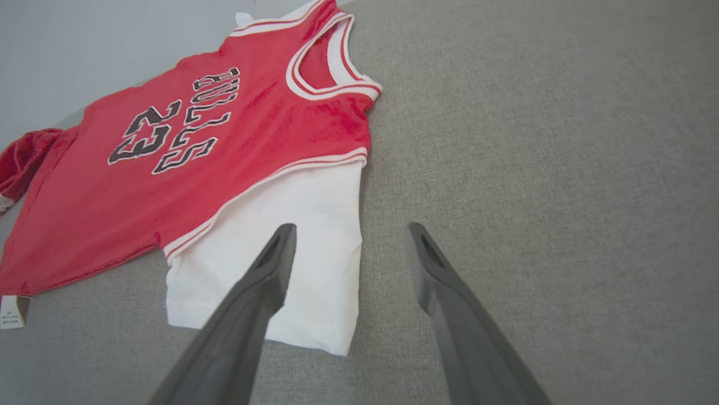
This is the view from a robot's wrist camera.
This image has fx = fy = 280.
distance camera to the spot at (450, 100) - 198 millimeters
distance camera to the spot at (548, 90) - 181 millimeters
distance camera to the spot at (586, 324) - 129 millimeters
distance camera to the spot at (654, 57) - 174 millimeters
